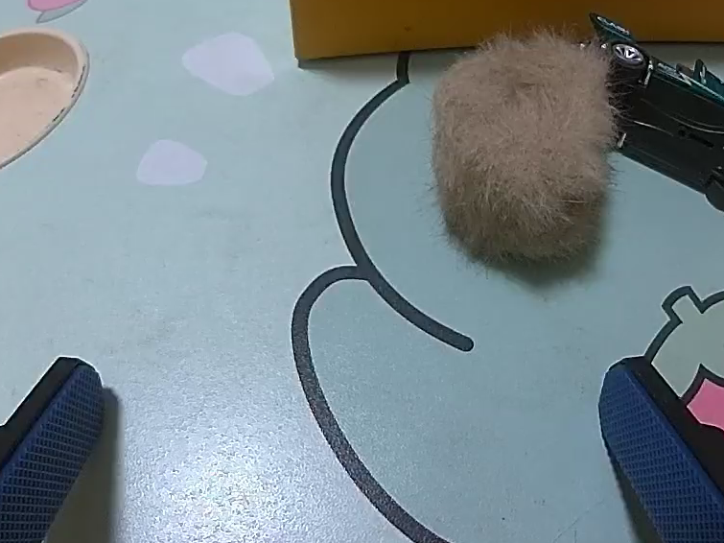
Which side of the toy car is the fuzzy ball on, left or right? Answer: Left.
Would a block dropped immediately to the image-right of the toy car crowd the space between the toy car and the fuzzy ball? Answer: No.
